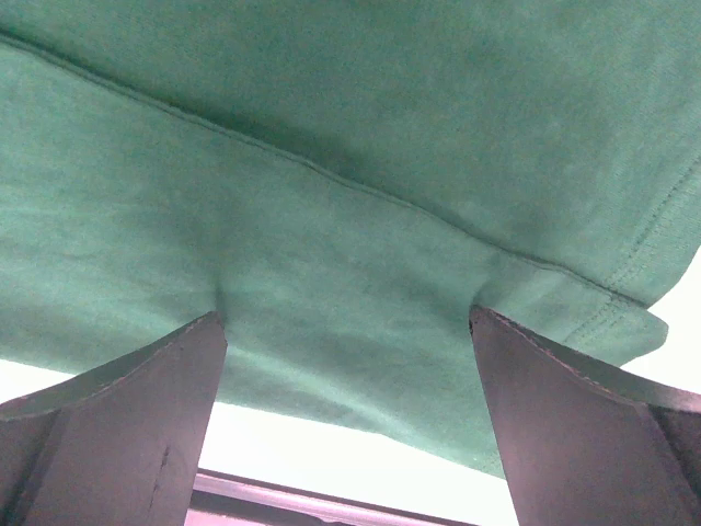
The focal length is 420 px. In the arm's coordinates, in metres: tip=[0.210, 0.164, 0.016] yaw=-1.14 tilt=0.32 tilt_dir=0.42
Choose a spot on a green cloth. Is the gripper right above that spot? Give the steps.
Green cloth: pixel (340, 172)
Spot straight below the gripper: (349, 313)
Error right in the image ≈ -0.003 m
Error up in the image ≈ 0.052 m
Image right, in the arm's axes = (cos(yaw), sin(yaw)) = (cos(-1.14), sin(-1.14)) = (0.418, -0.909)
Image up, in the arm's axes = (-sin(yaw), cos(yaw)) = (0.909, 0.418)
Move = error right * image right + error up * image up = -0.003 * (0.418, -0.909) + 0.052 * (0.909, 0.418) = (0.046, 0.024) m
Target = tip + move = (0.210, 0.164) + (0.046, 0.024) = (0.256, 0.188) m
Distance to move = sqrt(0.046^2 + 0.024^2) = 0.052 m
Lined up (within 0.02 m)? 0.052 >= 0.02, so no
